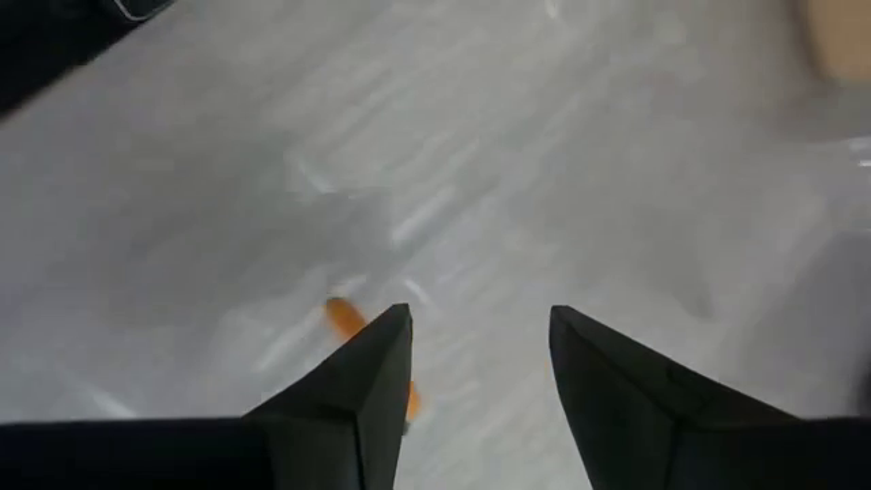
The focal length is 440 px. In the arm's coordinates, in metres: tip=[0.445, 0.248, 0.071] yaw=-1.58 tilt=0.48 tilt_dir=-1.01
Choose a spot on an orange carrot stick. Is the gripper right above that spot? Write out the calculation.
Orange carrot stick: pixel (349, 320)
Going straight down, the gripper lands at: (398, 279)
Error right in the image ≈ -0.020 m
Error up in the image ≈ -0.014 m
Image right, in the arm's axes = (cos(yaw), sin(yaw)) = (cos(-1.58), sin(-1.58)) = (-0.009, -1.000)
Image up, in the arm's axes = (-sin(yaw), cos(yaw)) = (1.000, -0.009)
Move = error right · image right + error up · image up = -0.020 · (-0.009, -1.000) + (-0.014) · (1.000, -0.009) = (-0.014, 0.020) m
Goal = tip + move = (0.445, 0.248) + (-0.014, 0.020) = (0.431, 0.268) m
Distance to move = √((-0.014)² + 0.020²) = 0.024 m
Lined up (within 0.02 m)? 0.024 ≥ 0.02, so no
